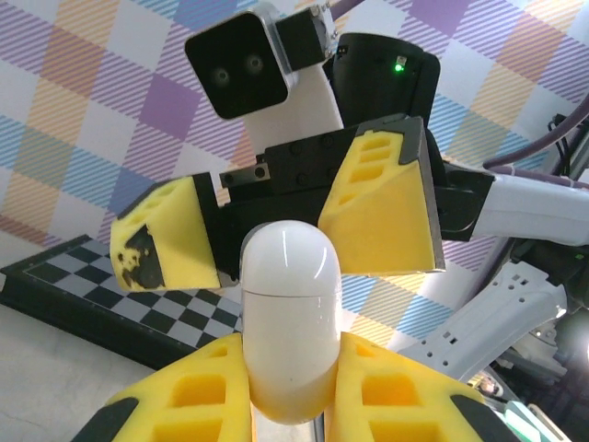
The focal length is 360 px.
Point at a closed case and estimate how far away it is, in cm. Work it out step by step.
Pixel: (289, 313)
Endpoints: (289, 221), (294, 422)
Size in pixels = √((294 - 289)² + (422 - 221)²) = 201 px
Physical size ≈ 4.2 cm
Distance from the camera = focal length × physical size / size in pixels = 360 × 4.2 / 201 = 7.5 cm
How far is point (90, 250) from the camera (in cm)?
57.7
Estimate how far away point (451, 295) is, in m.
0.73
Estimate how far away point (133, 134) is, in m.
0.64
